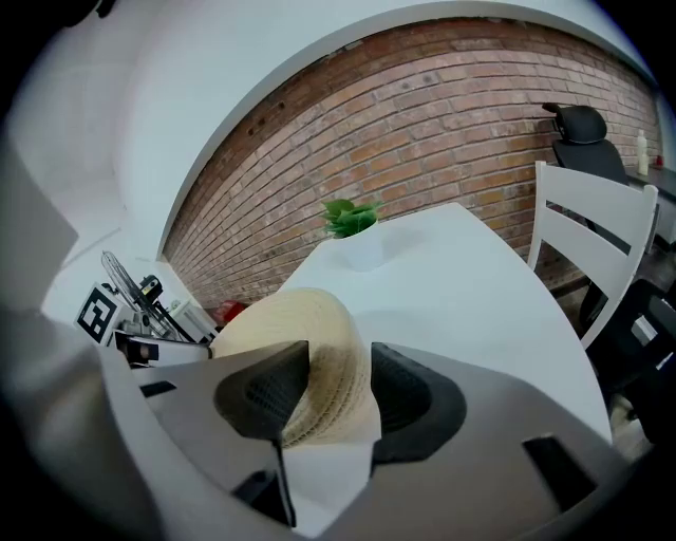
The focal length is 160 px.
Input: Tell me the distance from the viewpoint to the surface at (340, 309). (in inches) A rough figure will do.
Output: Approx. 5 in
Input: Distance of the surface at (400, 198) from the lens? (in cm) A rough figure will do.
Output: Approx. 57 cm
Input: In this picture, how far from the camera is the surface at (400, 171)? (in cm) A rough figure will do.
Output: Approx. 51 cm
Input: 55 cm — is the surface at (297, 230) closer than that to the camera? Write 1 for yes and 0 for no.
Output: 0
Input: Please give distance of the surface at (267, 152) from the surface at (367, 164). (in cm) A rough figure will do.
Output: Approx. 45 cm
